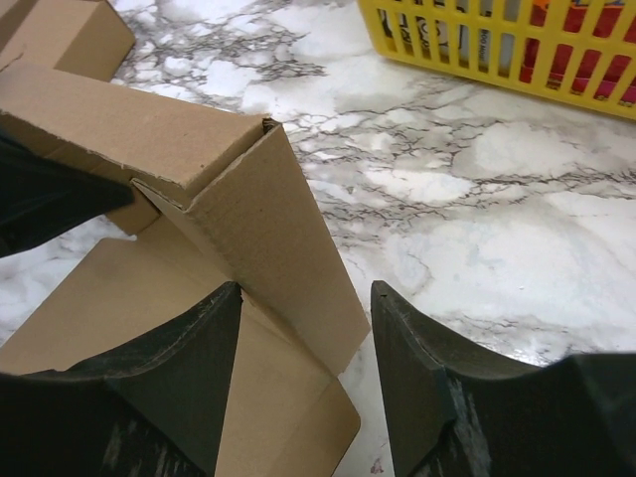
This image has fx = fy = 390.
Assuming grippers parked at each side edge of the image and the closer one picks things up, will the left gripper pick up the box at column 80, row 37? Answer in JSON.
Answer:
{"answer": "yes"}
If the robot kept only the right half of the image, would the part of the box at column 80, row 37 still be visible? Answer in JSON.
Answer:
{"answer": "no"}
